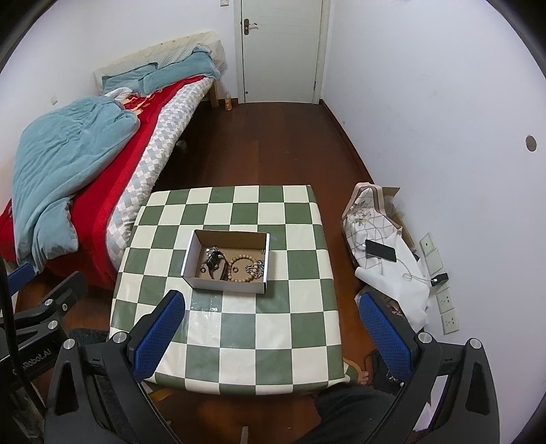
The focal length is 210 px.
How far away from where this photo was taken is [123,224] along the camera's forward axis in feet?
1.885

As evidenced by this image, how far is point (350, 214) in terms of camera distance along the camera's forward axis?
2.968 ft

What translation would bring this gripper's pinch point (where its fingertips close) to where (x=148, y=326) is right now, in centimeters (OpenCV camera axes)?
(-5.5, 0.5, -5.4)

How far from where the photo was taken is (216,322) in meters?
0.429

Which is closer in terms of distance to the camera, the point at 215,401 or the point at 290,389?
the point at 290,389

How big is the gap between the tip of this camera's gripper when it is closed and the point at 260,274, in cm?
37.0

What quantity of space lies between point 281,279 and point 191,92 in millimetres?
1468

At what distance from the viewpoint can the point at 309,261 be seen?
1.710 ft

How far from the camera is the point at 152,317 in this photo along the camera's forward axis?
81 mm

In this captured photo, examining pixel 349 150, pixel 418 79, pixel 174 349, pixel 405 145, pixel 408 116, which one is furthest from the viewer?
pixel 349 150

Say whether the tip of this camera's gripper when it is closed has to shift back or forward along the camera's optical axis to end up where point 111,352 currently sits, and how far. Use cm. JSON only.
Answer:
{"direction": "back", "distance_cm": 7.6}

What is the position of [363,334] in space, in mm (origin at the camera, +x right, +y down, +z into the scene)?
(416, 464, 808)

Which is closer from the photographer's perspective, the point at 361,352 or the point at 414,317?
the point at 414,317

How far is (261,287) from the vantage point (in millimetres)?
439

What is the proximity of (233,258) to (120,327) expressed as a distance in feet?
1.185

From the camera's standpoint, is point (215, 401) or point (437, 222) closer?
point (215, 401)

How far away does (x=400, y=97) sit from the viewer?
77.9 centimetres

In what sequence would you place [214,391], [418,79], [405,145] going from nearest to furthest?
[214,391] → [418,79] → [405,145]

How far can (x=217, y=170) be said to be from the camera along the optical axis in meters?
1.400

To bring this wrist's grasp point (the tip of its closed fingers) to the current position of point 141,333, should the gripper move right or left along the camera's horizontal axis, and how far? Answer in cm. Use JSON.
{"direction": "left", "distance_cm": 5.6}

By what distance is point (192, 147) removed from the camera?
1578mm

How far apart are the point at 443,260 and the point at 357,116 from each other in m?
1.195

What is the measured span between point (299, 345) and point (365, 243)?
0.572 meters

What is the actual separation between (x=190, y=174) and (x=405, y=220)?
1.387 meters

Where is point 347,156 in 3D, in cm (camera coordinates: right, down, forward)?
(61.0, -60.5, 154.4)

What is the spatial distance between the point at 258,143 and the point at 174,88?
33.46 inches

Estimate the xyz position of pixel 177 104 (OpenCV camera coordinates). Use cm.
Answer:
(-60.1, -81.7, 107.4)
